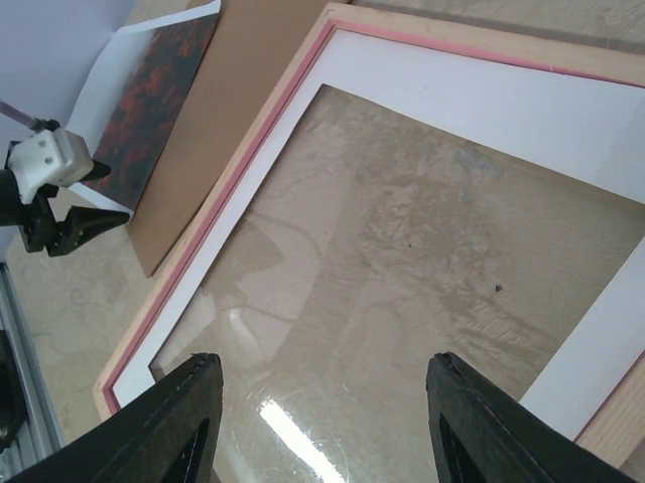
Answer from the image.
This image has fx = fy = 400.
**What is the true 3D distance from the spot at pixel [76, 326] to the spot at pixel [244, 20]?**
0.425 metres

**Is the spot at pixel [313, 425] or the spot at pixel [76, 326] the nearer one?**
the spot at pixel [313, 425]

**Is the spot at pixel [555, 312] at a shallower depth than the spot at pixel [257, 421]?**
yep

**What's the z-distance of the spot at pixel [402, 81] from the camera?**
0.297 metres

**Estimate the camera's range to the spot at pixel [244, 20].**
0.455 metres

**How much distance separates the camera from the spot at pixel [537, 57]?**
0.238 metres

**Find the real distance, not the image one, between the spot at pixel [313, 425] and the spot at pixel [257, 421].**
0.051 metres

